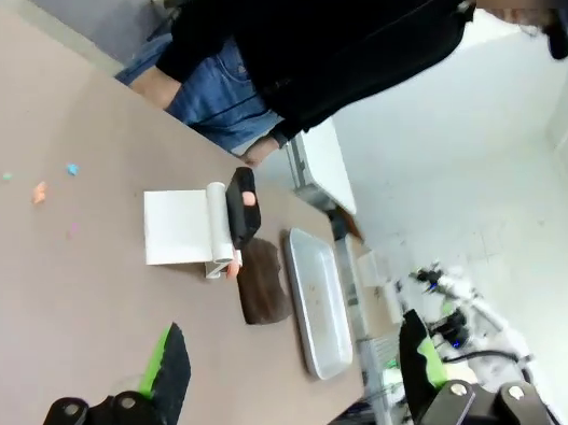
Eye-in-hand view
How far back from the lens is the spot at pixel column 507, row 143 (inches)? Approx. 139.6 inches.
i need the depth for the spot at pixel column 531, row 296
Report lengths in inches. Approx. 125.3 inches.
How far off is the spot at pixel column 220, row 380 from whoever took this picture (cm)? Approx. 52.7 centimetres.
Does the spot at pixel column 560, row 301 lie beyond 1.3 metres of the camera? Yep.
